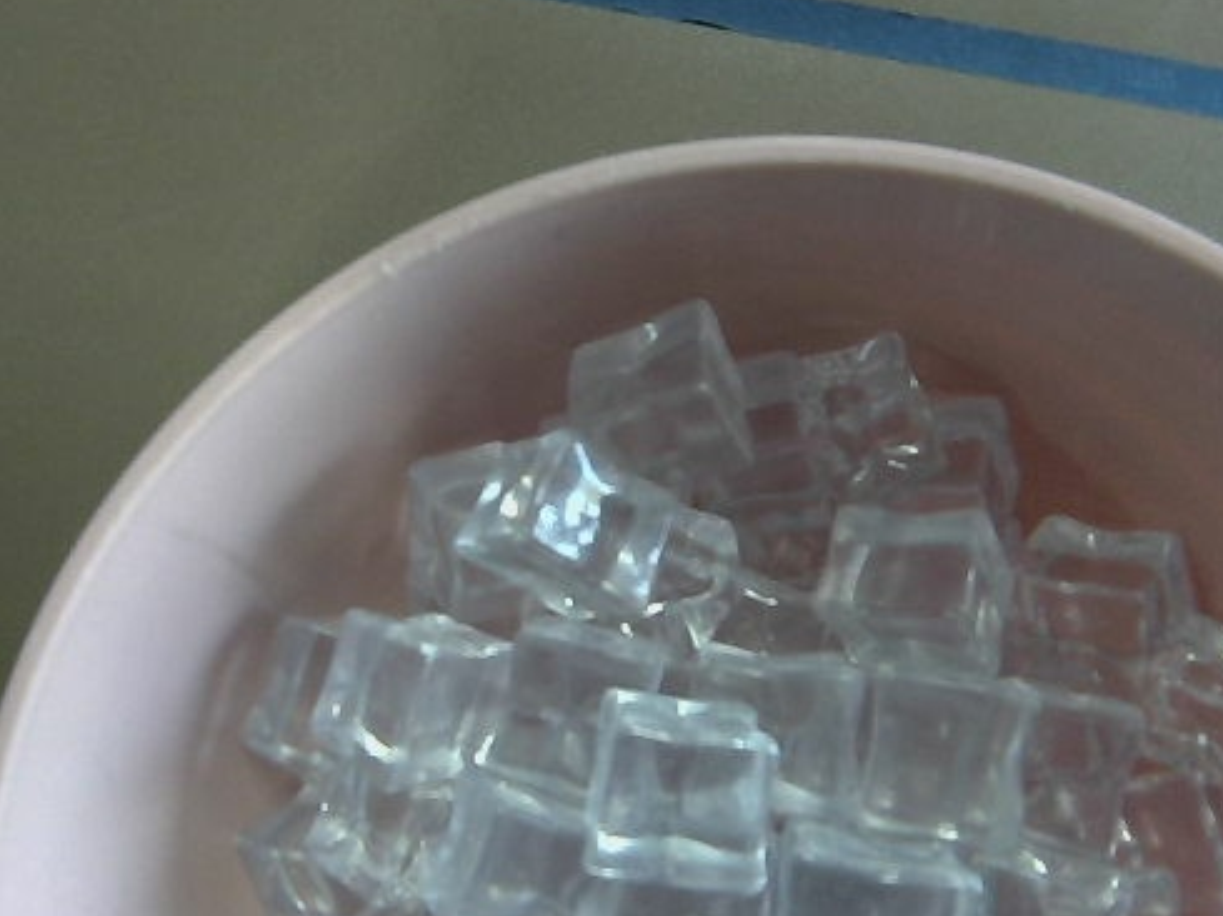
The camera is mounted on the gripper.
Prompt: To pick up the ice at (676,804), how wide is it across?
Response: Maybe 0.025 m.

